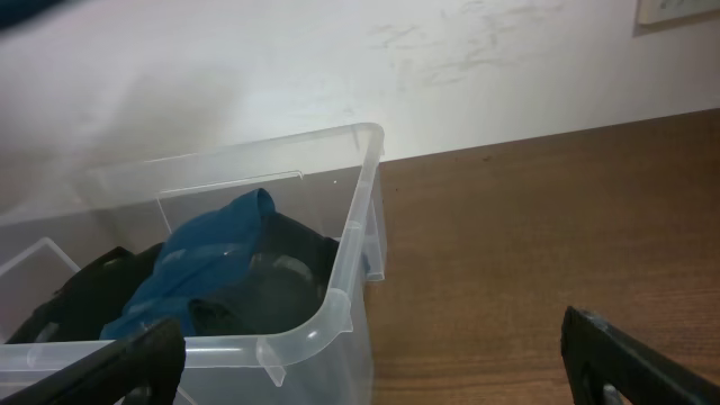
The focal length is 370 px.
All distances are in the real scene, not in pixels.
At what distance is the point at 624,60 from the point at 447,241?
15.80 inches

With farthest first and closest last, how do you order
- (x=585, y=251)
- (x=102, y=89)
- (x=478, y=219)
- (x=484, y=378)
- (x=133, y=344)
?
(x=102, y=89), (x=478, y=219), (x=585, y=251), (x=484, y=378), (x=133, y=344)

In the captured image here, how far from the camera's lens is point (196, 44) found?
0.567m

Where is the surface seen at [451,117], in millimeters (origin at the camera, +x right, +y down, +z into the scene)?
(155, -136, 594)

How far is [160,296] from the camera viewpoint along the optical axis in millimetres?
309

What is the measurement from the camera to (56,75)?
60.6 cm

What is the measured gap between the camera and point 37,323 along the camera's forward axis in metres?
0.328

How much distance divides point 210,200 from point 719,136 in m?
0.666

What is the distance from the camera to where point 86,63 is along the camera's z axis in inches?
23.31

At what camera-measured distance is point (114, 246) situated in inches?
18.35

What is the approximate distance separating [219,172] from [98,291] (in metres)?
0.168

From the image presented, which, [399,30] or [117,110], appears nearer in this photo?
[399,30]

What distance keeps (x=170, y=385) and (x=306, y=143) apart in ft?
1.066

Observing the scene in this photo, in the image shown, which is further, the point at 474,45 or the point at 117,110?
the point at 117,110

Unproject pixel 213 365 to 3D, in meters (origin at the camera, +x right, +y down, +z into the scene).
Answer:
(-0.061, 0.070, 0.154)

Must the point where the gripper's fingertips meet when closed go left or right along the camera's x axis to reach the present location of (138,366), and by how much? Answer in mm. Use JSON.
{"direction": "left", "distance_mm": 44}

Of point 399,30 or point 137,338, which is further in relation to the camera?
point 399,30

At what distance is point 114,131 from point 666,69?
896mm

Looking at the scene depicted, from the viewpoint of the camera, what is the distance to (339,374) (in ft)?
0.670

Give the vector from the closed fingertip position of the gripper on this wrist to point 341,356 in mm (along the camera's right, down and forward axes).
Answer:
(-8, 52, 108)

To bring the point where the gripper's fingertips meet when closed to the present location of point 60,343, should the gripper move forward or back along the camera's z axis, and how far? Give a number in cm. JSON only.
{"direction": "forward", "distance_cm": 8.3}

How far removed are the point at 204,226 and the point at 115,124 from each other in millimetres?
413

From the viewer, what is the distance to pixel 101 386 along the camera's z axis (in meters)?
0.064

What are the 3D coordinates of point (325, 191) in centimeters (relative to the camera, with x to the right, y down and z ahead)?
(-3.5, -1.1, 41.7)

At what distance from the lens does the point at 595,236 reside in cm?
36.6

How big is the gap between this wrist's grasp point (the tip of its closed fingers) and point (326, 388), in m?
0.124

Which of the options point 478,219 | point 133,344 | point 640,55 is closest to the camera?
point 133,344
